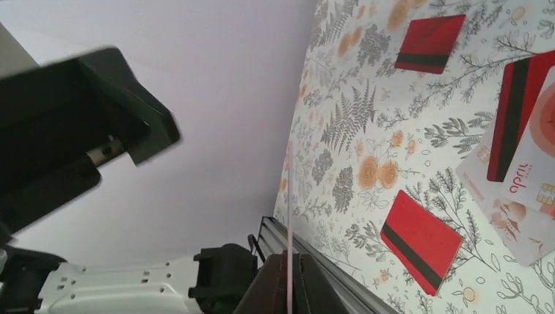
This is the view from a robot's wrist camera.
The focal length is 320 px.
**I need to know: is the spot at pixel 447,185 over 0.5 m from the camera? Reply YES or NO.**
NO

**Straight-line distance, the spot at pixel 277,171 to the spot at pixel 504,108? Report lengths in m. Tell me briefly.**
Estimated: 0.577 m.

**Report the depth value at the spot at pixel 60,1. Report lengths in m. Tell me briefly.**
0.630 m from the camera.

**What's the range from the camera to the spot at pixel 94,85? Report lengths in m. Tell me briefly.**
Maybe 0.170 m.

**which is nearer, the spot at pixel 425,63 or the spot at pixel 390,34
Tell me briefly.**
Going with the spot at pixel 425,63.

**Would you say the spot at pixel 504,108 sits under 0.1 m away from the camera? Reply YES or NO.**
NO

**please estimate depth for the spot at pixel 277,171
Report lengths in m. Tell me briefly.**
Somewhere near 0.764 m.

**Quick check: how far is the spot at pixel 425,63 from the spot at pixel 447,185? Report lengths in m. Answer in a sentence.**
It comes to 0.130 m.

